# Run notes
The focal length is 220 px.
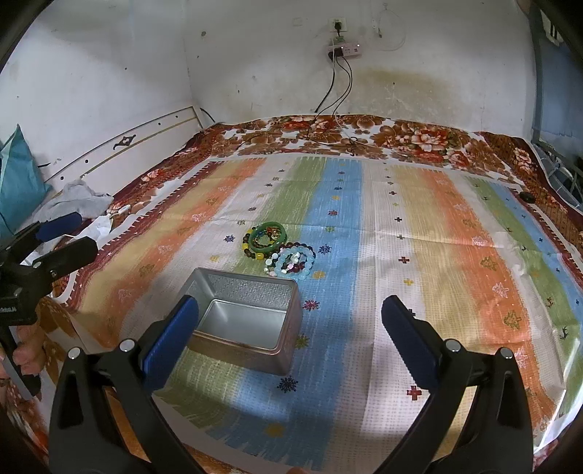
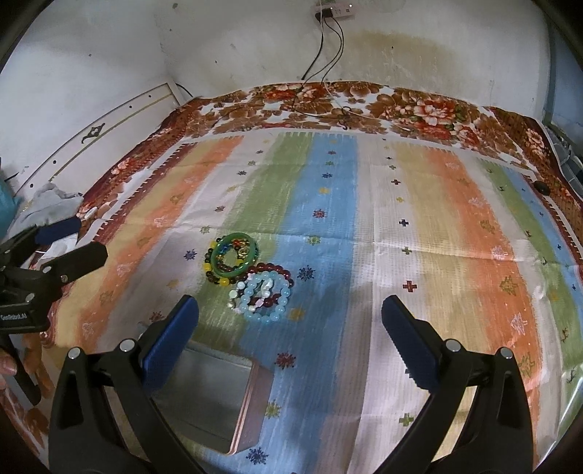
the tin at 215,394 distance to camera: 14 cm
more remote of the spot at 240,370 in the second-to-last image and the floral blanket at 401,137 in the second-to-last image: The floral blanket at 401,137 in the second-to-last image
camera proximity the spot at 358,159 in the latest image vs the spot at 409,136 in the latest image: The spot at 358,159 in the latest image
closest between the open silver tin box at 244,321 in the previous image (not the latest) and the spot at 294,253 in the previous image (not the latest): The open silver tin box at 244,321 in the previous image (not the latest)
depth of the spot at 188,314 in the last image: 10 cm
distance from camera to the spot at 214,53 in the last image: 85 cm
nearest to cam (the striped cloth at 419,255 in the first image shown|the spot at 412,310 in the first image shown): The spot at 412,310 in the first image shown
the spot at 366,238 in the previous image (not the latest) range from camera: 40 cm
